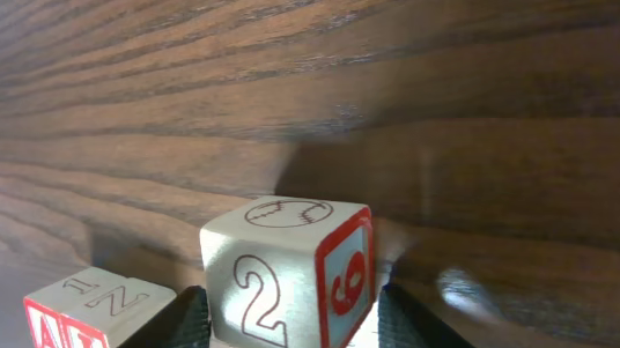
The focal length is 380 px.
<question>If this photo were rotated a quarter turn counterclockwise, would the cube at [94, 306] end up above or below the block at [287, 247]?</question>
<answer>Below.</answer>
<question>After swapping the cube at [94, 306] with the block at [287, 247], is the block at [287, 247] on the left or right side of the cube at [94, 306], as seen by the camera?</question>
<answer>Left.</answer>
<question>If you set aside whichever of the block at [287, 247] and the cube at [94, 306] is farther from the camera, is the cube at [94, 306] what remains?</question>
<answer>No.</answer>
